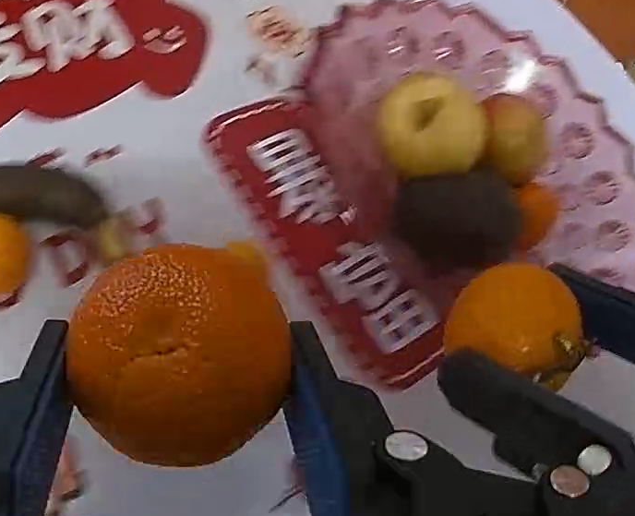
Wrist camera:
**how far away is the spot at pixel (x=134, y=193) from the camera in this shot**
31.9 centimetres

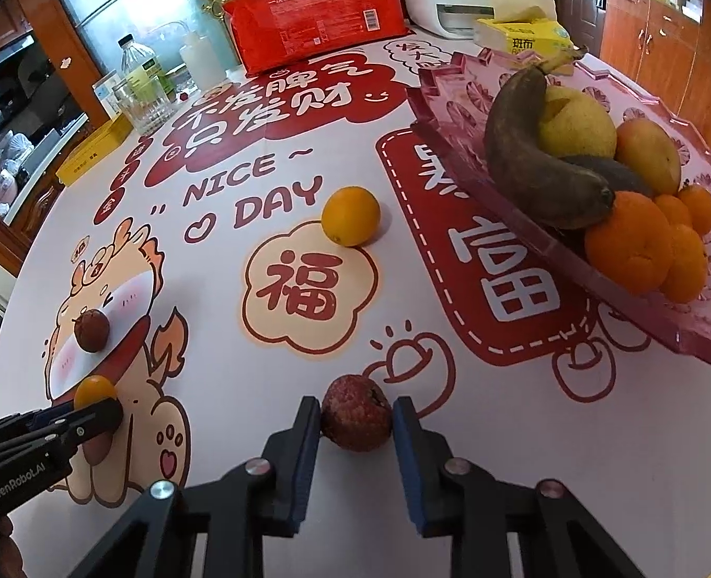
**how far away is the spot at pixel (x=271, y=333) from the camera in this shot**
16.8 centimetres

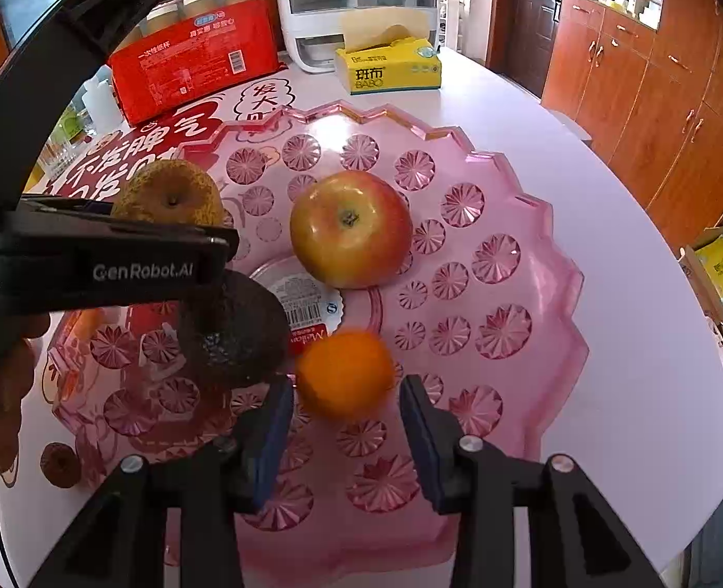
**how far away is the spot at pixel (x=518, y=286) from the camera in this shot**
14.1 centimetres

